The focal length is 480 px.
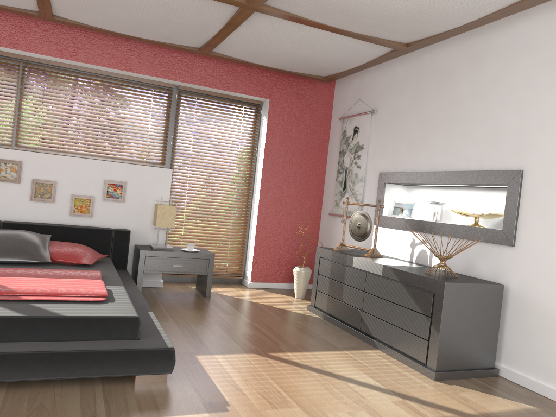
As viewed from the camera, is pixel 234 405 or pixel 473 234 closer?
pixel 234 405

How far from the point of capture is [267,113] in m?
5.34

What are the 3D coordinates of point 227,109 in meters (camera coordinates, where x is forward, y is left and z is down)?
(5.39, 0.56, -1.11)

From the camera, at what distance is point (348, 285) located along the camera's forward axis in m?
4.00

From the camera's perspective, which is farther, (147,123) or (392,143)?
(147,123)

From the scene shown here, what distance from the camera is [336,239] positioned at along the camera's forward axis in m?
5.30

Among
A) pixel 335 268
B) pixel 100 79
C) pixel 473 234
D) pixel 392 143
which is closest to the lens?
pixel 473 234

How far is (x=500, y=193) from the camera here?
3639 mm

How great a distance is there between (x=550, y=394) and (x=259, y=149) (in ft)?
12.0

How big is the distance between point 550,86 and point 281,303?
2.93 metres

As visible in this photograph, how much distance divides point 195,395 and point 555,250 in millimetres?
2265

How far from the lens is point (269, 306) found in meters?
4.52

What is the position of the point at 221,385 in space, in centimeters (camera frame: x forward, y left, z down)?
(254, 30, 93)

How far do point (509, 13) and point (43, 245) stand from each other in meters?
3.76

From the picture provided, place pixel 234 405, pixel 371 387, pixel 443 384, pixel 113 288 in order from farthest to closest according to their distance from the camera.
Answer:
pixel 113 288 > pixel 443 384 > pixel 371 387 > pixel 234 405

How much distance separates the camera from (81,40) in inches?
179

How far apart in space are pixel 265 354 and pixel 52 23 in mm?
3581

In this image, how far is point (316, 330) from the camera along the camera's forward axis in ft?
12.6

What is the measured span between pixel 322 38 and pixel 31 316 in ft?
9.61

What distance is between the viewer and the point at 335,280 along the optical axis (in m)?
4.16

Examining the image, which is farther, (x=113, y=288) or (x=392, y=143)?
(x=392, y=143)

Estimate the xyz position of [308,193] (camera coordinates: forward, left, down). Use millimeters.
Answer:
(5588, -356, -173)

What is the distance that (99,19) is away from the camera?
4.00 m
